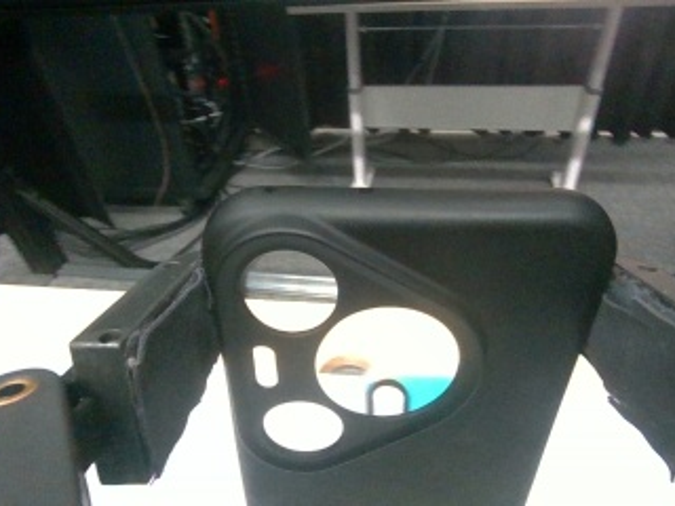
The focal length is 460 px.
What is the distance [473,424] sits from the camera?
0.306 ft

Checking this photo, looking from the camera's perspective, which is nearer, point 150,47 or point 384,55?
point 150,47

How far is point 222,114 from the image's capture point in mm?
1811

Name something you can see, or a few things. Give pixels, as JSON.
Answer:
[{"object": "phone case", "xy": [414, 348]}]

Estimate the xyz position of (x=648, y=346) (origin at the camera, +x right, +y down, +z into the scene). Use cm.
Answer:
(5.1, 1.6, 7.3)

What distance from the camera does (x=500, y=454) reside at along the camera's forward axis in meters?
0.096

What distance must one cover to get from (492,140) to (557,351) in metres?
2.082

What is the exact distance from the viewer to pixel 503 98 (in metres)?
1.481

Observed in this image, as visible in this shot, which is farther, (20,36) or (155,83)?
(155,83)

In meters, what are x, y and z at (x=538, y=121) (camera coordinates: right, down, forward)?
(0.682, -0.446, 1.521)

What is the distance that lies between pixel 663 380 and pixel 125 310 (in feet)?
0.282

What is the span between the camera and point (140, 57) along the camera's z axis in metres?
1.245

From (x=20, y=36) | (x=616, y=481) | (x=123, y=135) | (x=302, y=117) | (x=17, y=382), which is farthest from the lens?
(x=302, y=117)

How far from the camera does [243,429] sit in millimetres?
96

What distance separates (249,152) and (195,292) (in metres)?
2.074

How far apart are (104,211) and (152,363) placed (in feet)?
5.067

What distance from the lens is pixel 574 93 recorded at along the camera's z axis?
1439 mm

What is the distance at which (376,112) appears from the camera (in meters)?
1.590
